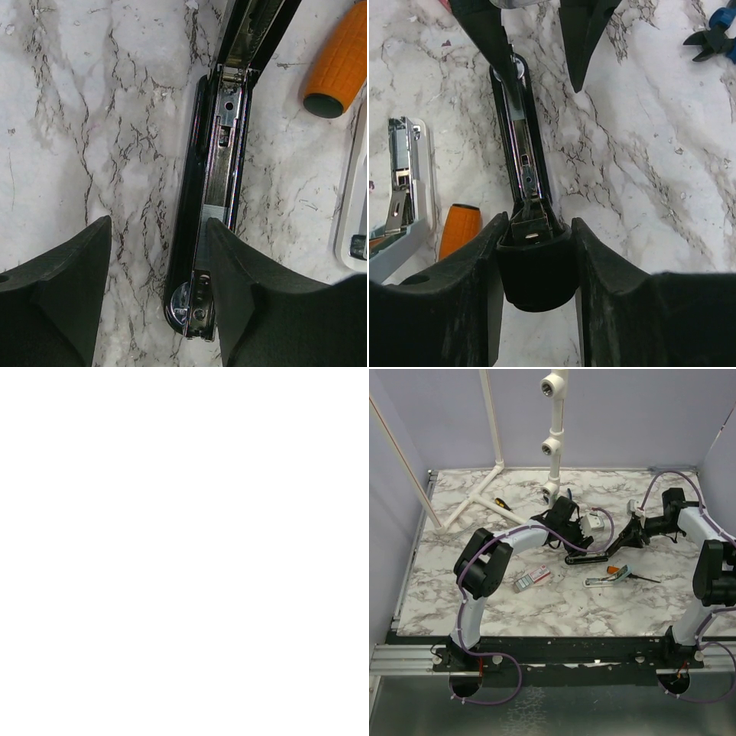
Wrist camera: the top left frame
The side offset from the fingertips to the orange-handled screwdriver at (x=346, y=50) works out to 10 cm right.
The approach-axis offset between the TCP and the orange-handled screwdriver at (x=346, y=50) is 7 cm.
